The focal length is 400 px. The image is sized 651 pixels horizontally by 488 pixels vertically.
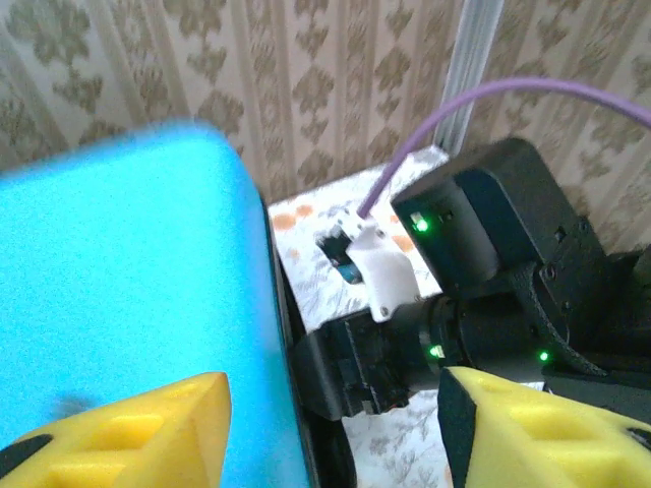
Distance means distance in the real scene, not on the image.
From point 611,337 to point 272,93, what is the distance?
49.2 cm

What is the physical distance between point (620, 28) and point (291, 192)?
493 millimetres

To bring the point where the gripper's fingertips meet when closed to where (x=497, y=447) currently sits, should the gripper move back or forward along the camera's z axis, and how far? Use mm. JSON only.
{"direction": "back", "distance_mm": 32}

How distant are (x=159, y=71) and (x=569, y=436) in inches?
19.74

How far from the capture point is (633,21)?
0.460 metres

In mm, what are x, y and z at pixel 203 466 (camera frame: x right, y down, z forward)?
(-25, 44, 77)

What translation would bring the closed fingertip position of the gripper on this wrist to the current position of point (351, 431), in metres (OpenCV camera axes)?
(0.021, 0.159, 0.315)

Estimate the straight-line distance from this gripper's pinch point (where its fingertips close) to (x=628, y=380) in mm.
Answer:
110

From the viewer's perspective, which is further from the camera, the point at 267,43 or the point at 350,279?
the point at 267,43

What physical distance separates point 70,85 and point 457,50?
563mm

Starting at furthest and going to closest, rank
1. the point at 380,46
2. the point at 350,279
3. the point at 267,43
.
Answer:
the point at 380,46 > the point at 267,43 > the point at 350,279

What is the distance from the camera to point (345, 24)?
1.729 feet

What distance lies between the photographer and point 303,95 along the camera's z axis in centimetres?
56.4

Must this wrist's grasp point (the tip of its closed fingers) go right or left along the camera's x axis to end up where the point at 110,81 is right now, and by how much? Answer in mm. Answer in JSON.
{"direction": "left", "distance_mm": 240}

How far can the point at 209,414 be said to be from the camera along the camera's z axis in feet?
0.265

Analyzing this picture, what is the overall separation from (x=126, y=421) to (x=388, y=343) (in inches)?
7.56

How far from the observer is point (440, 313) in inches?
8.66

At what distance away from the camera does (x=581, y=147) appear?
0.566m

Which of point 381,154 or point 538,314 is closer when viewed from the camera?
point 538,314

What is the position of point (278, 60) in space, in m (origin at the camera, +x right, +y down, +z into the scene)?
(-0.066, -0.239, 0.511)

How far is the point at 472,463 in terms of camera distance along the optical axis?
73 millimetres

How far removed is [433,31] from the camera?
60.9 cm

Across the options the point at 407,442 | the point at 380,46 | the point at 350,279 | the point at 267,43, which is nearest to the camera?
the point at 350,279

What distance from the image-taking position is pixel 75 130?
1.446 feet

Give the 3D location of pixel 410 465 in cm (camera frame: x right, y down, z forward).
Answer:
(8.0, 21.7, 38.8)

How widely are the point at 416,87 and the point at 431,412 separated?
1.674ft

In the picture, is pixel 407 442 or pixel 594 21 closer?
pixel 407 442
